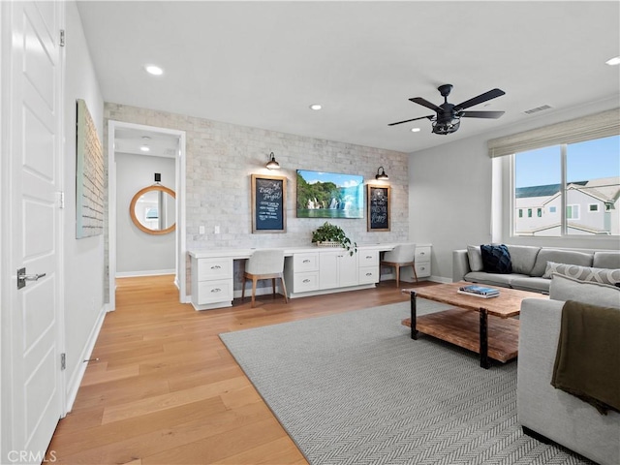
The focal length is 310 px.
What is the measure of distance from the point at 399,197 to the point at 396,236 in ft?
2.75

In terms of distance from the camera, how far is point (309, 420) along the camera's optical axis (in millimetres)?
1734

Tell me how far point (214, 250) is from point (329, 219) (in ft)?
7.01

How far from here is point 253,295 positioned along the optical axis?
421 centimetres

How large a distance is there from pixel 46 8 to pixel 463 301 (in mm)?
3227

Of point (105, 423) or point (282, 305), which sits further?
point (282, 305)

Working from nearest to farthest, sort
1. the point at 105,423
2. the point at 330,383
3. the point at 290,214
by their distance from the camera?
the point at 105,423, the point at 330,383, the point at 290,214

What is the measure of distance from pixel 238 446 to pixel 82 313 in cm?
171

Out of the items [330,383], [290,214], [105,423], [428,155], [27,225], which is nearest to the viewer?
[27,225]

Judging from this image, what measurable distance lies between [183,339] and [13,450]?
6.36 ft

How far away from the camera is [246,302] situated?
14.6 ft

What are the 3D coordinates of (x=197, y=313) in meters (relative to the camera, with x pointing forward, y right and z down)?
(3.90, -1.41, 1.01)

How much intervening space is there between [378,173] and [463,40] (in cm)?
361

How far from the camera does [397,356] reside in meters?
2.58

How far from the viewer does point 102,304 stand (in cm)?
368

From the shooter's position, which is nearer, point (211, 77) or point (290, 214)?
point (211, 77)

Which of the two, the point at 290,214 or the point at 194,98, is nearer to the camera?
the point at 194,98

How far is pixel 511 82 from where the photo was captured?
3.38 m

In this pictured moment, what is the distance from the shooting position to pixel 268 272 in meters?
4.25

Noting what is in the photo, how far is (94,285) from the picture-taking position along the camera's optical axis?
10.0 feet

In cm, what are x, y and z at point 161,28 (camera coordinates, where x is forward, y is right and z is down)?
(245, -117, -160)

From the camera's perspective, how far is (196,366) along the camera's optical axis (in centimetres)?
242

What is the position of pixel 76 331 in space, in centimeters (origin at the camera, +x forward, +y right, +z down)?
(217, -162, 69)
